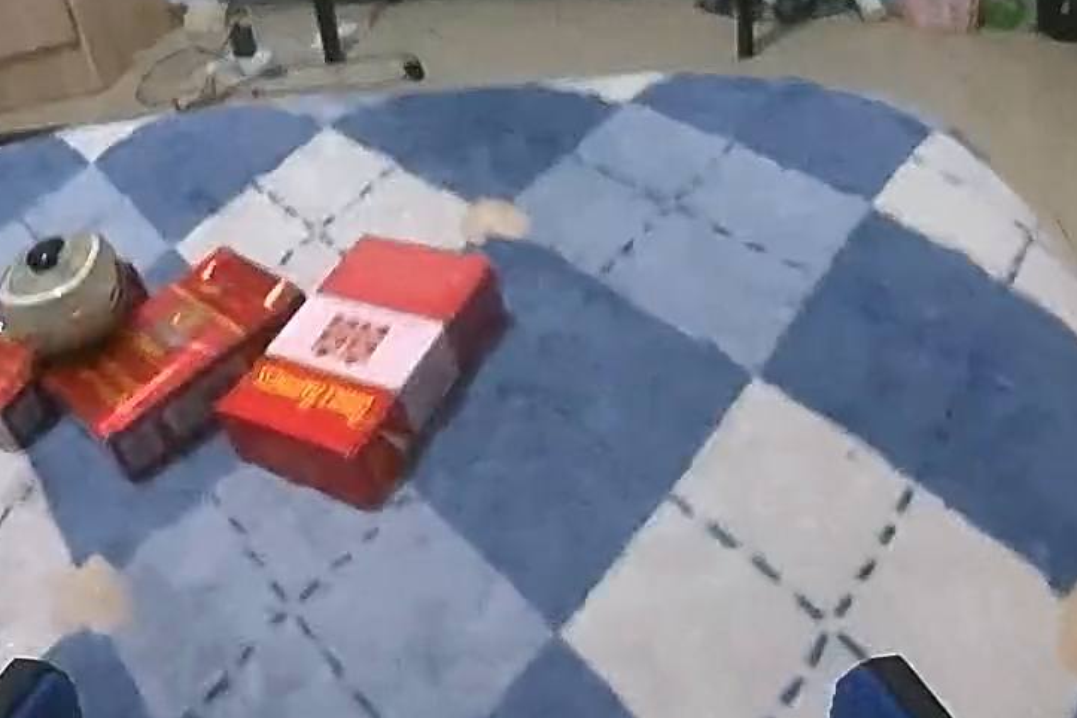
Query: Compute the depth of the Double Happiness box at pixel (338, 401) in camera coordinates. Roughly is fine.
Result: 27 cm from the camera.
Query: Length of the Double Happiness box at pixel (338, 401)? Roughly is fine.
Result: Maybe 9 cm.
